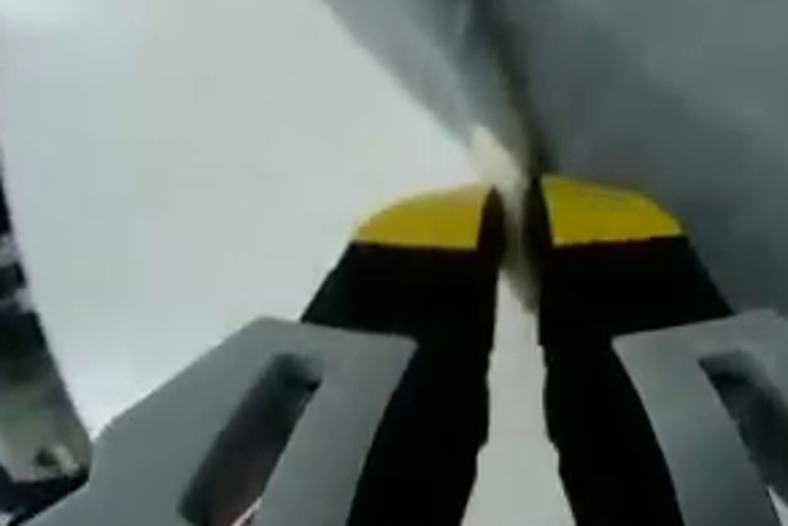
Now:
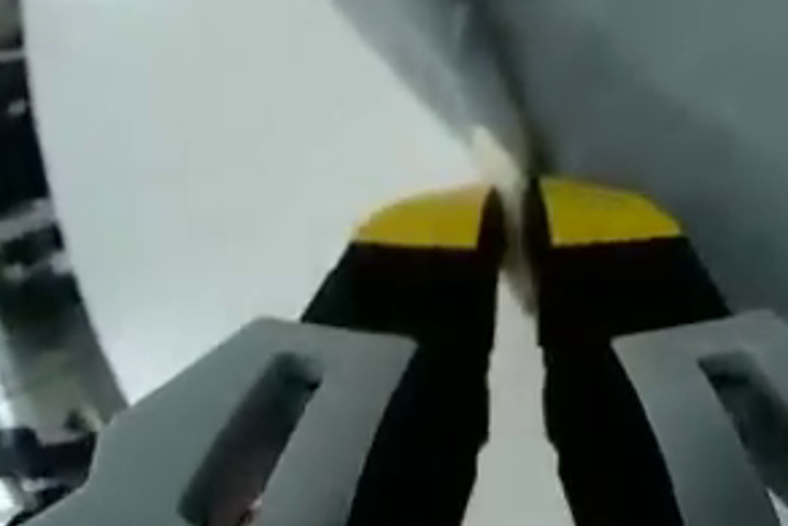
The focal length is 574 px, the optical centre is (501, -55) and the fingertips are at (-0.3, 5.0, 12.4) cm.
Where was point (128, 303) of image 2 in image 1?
[90, 337]
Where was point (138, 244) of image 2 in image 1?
[104, 276]
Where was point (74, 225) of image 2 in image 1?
[34, 261]
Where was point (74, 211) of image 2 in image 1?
[39, 248]
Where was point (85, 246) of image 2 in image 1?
[50, 282]
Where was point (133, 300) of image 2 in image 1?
[94, 335]
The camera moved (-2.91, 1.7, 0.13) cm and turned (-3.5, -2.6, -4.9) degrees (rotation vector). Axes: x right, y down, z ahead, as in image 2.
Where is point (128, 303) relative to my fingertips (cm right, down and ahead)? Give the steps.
Same point in image 1: (90, 337)
Lens distortion: too large to triangulate
Depth by eye ~ 15.5 cm
Right of the camera ~ -14.6 cm
Down from the camera ~ 14.0 cm
From the fingertips = (right, down, depth) - fingertips = (-14.6, 14.0, 15.5) - (-0.3, 5.0, 12.4) = (-14.3, 9.0, 3.1) cm
Between the fingers? no
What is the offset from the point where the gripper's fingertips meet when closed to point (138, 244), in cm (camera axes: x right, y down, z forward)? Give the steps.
Same point in image 1: (104, 276)
Lens distortion: too large to triangulate
Depth by eye ~ 17.1 cm
Right of the camera ~ -14.4 cm
Down from the camera ~ 11.9 cm
From the fingertips = (right, down, depth) - fingertips = (-14.4, 11.9, 17.1) - (-0.3, 5.0, 12.4) = (-14.1, 6.9, 4.7) cm
Between the fingers? no
